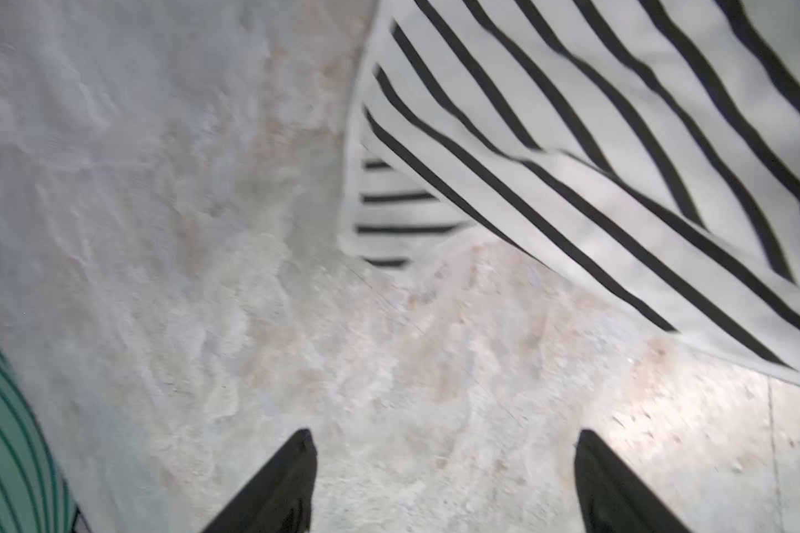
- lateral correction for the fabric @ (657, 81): Right.
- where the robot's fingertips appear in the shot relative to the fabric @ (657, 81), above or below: Below.
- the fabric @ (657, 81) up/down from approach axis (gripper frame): Up: 67mm.
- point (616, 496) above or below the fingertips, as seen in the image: Below.
